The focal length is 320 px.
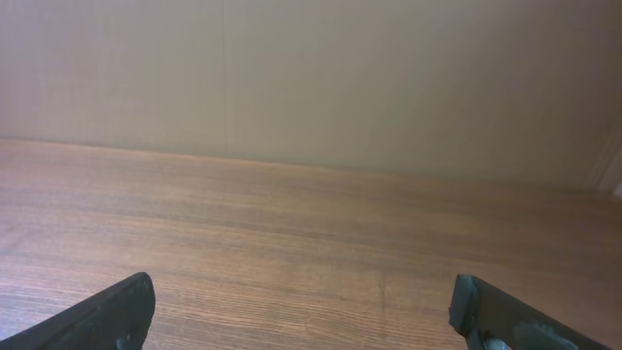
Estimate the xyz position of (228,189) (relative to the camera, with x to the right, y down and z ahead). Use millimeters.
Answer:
(-134, 25, 538)

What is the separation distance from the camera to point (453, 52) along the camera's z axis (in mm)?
544

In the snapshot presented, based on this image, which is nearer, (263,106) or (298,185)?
(298,185)

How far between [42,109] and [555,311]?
0.94 metres

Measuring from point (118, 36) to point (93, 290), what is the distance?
0.48 meters

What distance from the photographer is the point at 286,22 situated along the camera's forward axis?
21.81 inches

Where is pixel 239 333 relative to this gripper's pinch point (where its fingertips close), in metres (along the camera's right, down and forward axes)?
(-0.063, 0.113, 0.195)

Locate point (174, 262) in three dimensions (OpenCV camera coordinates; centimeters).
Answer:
(-15.7, 10.5, 37.0)

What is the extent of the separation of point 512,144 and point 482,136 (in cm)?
6.0

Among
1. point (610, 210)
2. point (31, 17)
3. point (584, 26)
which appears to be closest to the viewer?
point (584, 26)

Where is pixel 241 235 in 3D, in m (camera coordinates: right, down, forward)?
(-0.089, 0.083, 0.424)

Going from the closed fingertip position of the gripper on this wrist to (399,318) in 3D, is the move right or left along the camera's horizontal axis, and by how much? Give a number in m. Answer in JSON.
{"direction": "right", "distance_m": 0.093}

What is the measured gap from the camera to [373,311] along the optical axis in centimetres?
32.1

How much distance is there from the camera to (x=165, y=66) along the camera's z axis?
1.981 ft

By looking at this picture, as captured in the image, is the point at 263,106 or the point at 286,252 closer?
the point at 286,252

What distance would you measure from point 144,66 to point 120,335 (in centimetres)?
64.4

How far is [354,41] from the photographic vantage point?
554 millimetres

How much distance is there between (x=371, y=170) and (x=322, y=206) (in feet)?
0.63

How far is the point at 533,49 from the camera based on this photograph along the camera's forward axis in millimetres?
528

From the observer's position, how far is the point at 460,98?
0.57 m

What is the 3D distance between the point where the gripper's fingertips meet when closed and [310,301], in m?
0.25

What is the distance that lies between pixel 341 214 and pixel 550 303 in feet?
0.89

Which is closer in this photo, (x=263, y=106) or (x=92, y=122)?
(x=263, y=106)

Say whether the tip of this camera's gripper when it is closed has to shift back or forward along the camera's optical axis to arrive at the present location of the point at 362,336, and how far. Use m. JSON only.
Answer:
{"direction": "forward", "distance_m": 0.200}

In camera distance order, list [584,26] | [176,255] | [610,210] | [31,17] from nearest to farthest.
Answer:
[176,255] → [584,26] → [610,210] → [31,17]

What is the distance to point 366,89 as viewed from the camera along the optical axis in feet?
1.93

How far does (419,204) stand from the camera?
20.77 inches
